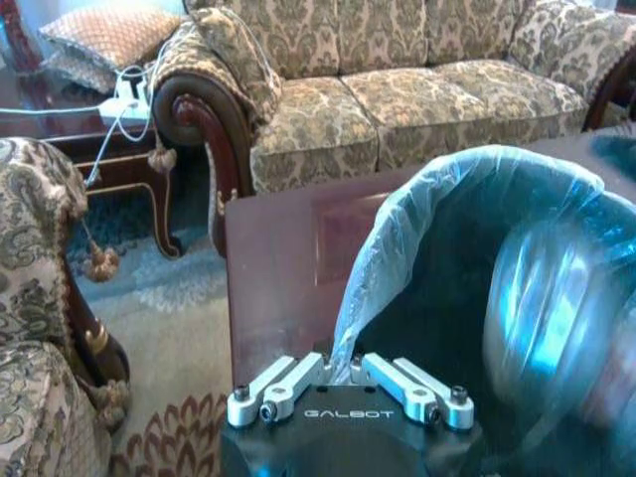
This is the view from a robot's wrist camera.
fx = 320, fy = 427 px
> What depth would a depth sensor at the camera report for the surface at [395, 22]? No need to be exact. Tell me briefly.
The surface at [395, 22] is at a depth of 1.7 m.
> Tell me how far into the scene the surface at [121, 301] sits, measured from the camera. No need to be exact. Answer in a sentence.
Along the camera's viewing axis, the surface at [121, 301] is 1.3 m out.
> Depth difference? the surface at [485, 28] vs. the surface at [590, 44]. No need to be exact. Answer in a sentence.
Taking the surface at [590, 44] as the reference, the surface at [485, 28] is farther away by 0.3 m.
